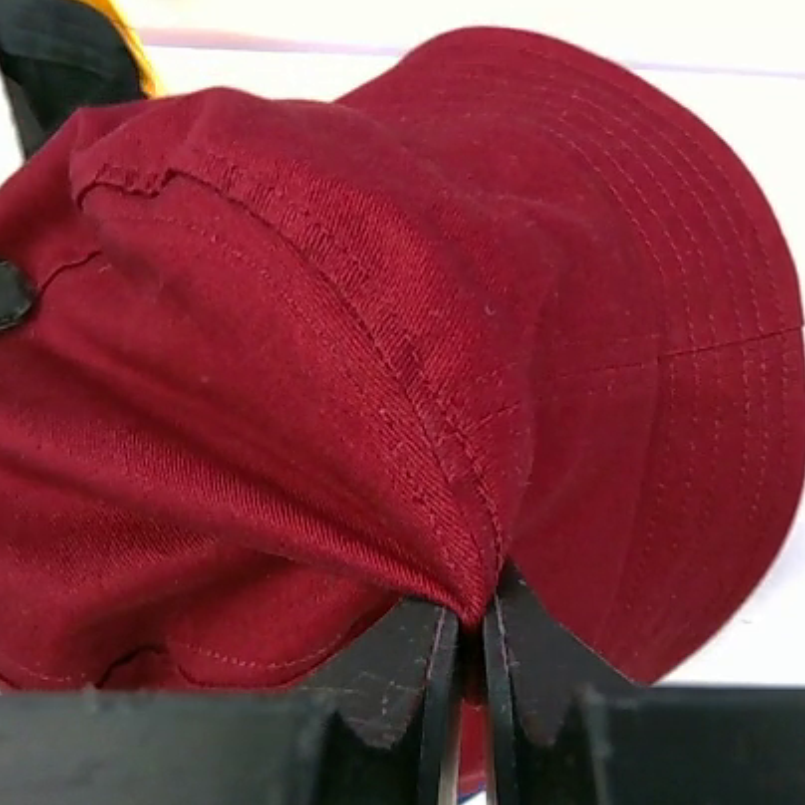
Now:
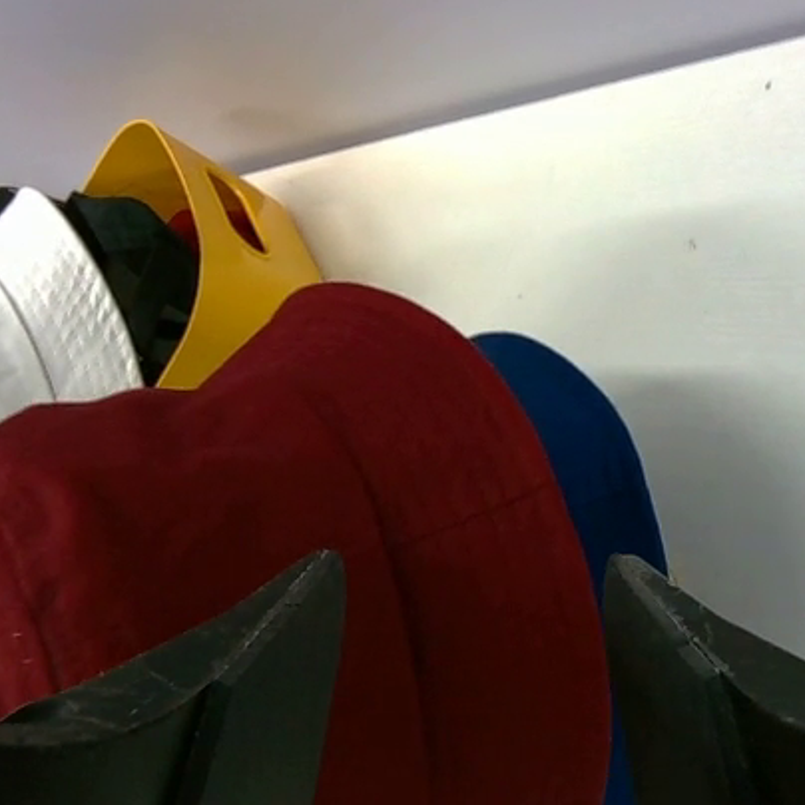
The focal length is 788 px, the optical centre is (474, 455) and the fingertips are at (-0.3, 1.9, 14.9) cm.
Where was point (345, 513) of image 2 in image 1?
[639, 308]
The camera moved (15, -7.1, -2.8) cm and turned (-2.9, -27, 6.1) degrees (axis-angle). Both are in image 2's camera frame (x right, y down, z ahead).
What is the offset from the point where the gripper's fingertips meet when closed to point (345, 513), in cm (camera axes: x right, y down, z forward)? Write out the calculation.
Match in image 1: (639, 308)
Lens distortion: small
With the camera's turn undone = (639, 308) rotated by (2.9, 27, -6.1) degrees = (1087, 178)
Shift in x = 1087 - 345 = 742 px
Pixels from centre = 1087 - 474 = 613 px
Depth = (focal length × move right - pixels from centre × move ahead) / shift = (788 × 15 - 613 × (-2.8)) / 742 = (11820 - (-1716.4)) / 742 = 13536.4 / 742 = 18.2 cm
Right of the camera = (x - centre x) × depth / focal length = (345 - 474) × 18.2 / 788 = -3.0 cm
Down from the camera = (y - centre y) × depth / focal length = (513 - 455) × 18.2 / 788 = 1.3 cm
Offset = (right, down, depth) - fingertips = (-3.0, 1.3, 18.2) - (-0.3, 1.9, 14.9) = (-2.7, -0.6, 3.3) cm
Between the fingers? no
